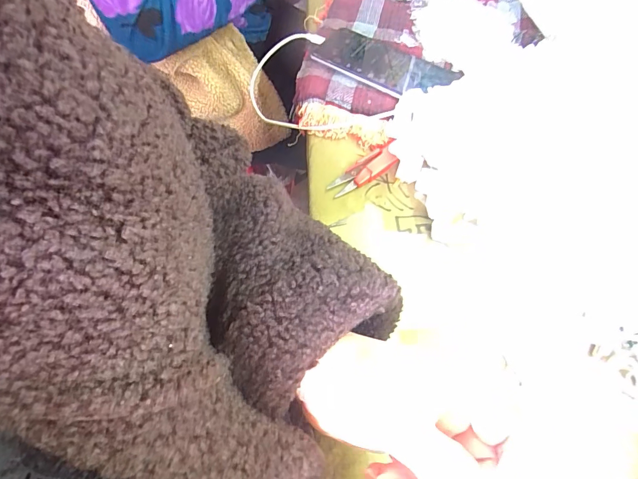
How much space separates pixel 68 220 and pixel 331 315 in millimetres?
123

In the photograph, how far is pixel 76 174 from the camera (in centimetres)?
10.7

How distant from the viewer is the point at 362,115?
38.2 cm

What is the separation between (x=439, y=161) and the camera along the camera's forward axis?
14.62 inches

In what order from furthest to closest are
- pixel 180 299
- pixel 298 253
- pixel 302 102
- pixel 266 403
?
pixel 302 102 → pixel 298 253 → pixel 266 403 → pixel 180 299

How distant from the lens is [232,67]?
57.7 cm

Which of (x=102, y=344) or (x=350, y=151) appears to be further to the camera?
(x=350, y=151)

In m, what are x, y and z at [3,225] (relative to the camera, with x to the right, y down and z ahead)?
(-0.080, -0.003, 0.093)

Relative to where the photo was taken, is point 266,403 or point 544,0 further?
point 544,0

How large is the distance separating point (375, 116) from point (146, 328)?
12.58 inches

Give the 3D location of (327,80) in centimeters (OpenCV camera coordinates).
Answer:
(1.0, -17.4, 40.3)

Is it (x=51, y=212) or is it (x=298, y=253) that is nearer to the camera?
(x=51, y=212)

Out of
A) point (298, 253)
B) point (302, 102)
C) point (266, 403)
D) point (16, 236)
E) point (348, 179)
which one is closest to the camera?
point (16, 236)

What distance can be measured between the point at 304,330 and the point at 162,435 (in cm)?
7.7

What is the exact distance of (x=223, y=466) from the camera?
0.143 metres

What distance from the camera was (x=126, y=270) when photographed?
4.59 inches

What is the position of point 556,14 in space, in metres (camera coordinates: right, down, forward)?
(0.293, -0.277, 0.452)

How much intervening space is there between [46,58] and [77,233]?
0.050 meters

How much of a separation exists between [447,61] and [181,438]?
445mm

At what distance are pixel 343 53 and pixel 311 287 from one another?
322mm

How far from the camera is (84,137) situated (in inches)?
4.33

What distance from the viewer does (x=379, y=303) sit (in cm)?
20.8

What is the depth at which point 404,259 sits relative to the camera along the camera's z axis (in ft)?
1.067
